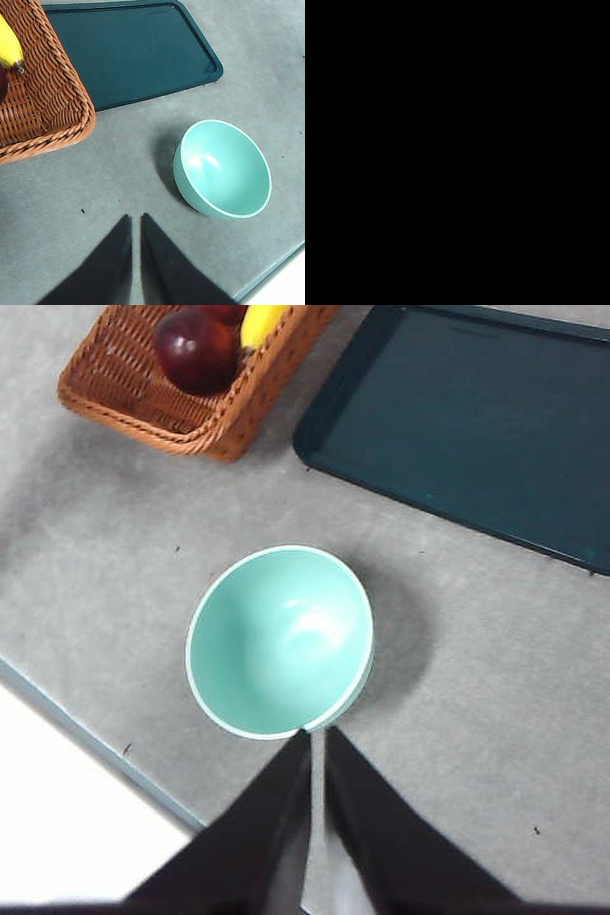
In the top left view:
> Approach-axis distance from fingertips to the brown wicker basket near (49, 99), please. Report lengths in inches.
10.4 in
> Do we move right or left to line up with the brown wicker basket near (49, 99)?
Left
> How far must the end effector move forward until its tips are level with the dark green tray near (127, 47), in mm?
411 mm
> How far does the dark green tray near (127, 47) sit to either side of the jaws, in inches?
0.6 in to the left
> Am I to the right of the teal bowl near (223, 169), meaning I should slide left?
Nope
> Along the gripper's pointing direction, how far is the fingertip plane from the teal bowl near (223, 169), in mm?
312 mm
